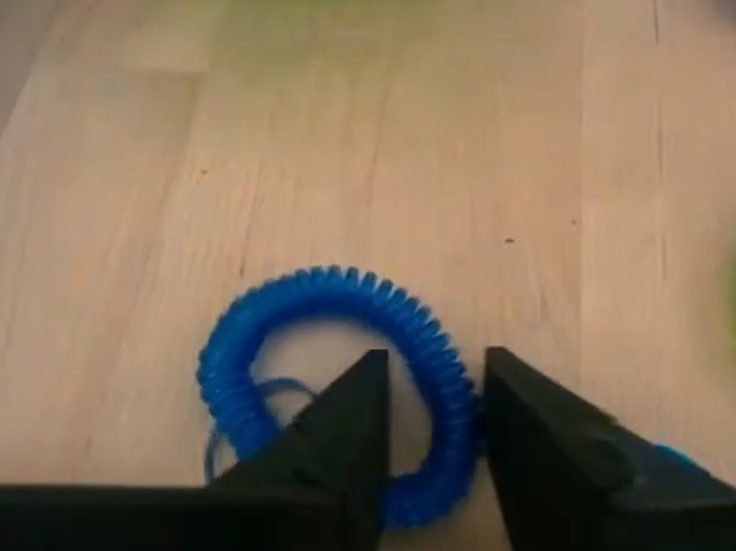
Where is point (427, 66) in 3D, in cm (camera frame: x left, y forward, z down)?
(-1.4, 13.0, -4.8)

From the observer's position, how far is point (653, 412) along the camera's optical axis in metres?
0.10

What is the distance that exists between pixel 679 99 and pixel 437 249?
64 mm

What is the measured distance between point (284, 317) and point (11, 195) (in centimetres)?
7.1

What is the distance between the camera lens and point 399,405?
10.5cm

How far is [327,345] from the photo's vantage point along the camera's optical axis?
0.11m

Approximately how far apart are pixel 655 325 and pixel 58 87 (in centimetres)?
14.4

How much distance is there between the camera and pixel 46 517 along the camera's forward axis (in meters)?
0.04

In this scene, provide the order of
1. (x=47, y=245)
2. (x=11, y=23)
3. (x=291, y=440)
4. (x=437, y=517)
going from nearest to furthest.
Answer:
(x=291, y=440)
(x=437, y=517)
(x=47, y=245)
(x=11, y=23)

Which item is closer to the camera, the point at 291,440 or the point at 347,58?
the point at 291,440

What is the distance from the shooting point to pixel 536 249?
0.11 metres

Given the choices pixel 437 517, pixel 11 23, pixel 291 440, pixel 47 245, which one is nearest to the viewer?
pixel 291 440

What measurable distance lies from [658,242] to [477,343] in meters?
0.04

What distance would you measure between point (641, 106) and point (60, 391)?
0.14 metres

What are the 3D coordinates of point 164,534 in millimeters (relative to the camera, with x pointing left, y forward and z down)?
(13, 36, 16)

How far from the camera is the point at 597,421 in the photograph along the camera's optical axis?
7.4 centimetres

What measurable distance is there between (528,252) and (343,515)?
7.2cm

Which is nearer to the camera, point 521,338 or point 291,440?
point 291,440

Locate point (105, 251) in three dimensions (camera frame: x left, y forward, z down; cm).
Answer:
(5.6, 12.0, -0.5)

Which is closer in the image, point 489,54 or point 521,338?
point 521,338

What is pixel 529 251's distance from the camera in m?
0.11

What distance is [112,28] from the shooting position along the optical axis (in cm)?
14.2

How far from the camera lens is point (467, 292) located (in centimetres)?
11.0
